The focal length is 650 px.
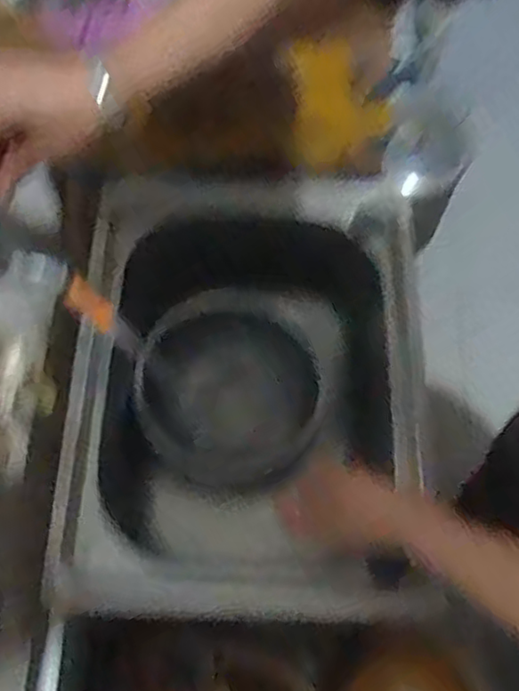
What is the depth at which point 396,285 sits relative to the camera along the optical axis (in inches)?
28.30

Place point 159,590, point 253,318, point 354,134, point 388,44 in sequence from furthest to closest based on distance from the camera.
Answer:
point 253,318 > point 354,134 > point 388,44 > point 159,590

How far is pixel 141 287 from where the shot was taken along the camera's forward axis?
0.84 meters

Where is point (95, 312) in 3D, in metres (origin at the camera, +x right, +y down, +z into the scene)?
(-0.162, -0.032, 0.644)

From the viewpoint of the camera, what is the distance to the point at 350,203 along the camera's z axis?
775mm

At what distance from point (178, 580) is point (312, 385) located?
315 millimetres

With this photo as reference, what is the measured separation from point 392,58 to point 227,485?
18.93 inches

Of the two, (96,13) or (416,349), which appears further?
(416,349)

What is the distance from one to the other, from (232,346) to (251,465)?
0.491ft

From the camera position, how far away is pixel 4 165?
0.49 m

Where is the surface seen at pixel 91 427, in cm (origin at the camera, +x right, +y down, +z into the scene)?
(-16.3, 8.0, 62.4)

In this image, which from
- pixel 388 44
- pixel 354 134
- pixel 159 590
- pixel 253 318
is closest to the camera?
pixel 159 590

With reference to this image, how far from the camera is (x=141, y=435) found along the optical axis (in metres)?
0.72

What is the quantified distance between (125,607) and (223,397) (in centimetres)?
28.9

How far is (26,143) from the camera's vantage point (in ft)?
1.60

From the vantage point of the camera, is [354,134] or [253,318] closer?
[354,134]

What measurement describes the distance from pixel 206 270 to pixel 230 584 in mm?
438

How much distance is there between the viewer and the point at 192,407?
75.7 cm

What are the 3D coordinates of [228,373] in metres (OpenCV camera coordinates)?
(-0.038, 0.035, 0.784)

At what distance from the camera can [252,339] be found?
808 millimetres

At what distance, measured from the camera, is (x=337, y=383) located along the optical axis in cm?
80.2

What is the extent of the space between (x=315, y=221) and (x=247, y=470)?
304mm

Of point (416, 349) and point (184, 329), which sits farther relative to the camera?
point (184, 329)
